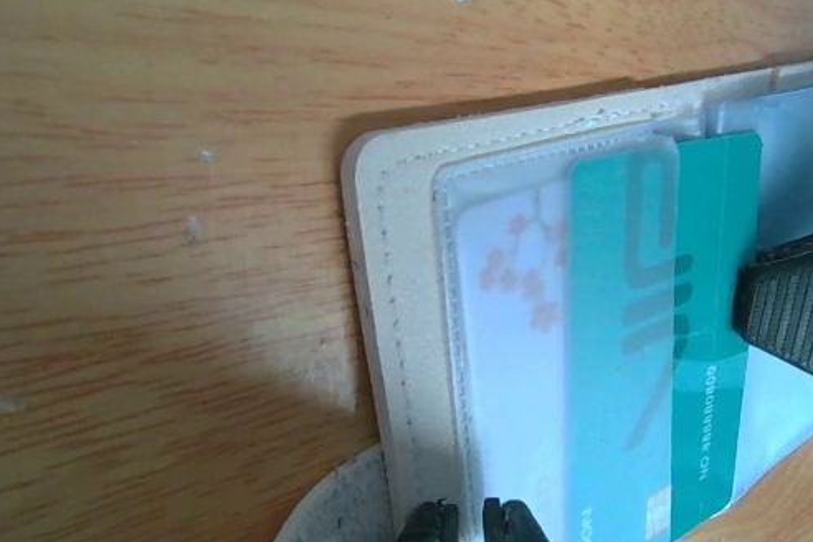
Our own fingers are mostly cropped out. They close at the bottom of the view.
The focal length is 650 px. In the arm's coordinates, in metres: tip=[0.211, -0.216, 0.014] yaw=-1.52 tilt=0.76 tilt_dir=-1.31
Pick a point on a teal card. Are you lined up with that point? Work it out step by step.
Teal card: pixel (638, 346)
Going straight down, the gripper lands at: (455, 525)
Offset right in the image ≈ 0.041 m
Offset up in the image ≈ 0.019 m
Image right, in the arm's axes = (cos(yaw), sin(yaw)) = (cos(-1.52), sin(-1.52)) = (0.051, -0.999)
Image up, in the arm's axes = (-sin(yaw), cos(yaw)) = (0.999, 0.051)
Move = offset right × image right + offset up × image up = 0.041 × (0.051, -0.999) + 0.019 × (0.999, 0.051) = (0.021, -0.040) m
New position = tip + move = (0.211, -0.216) + (0.021, -0.040) = (0.232, -0.256) m
Distance to move = √(0.021² + (-0.040)²) = 0.045 m
Lined up (within 0.02 m)? 0.045 ≥ 0.02, so no
